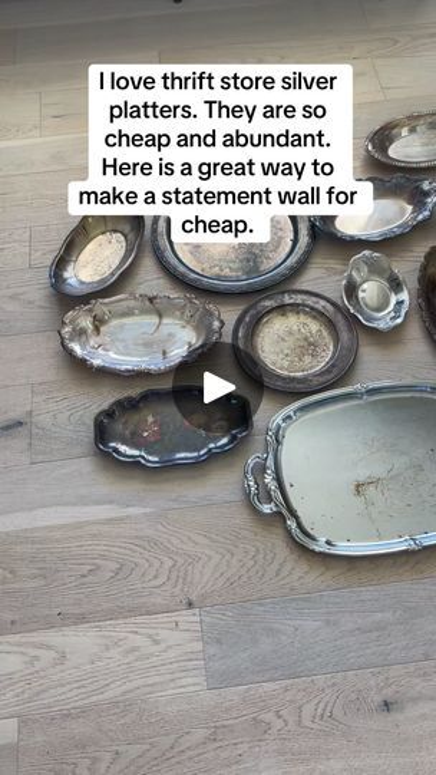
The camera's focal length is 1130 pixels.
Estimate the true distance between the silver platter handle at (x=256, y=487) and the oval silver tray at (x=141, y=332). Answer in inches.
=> 15.9in
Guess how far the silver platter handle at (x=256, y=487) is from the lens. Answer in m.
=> 2.051m
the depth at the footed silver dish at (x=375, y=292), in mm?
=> 2256mm
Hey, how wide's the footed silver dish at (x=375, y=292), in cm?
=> 12.3cm
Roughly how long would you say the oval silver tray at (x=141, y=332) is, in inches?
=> 12.5in
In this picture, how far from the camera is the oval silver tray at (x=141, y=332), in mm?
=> 2227mm
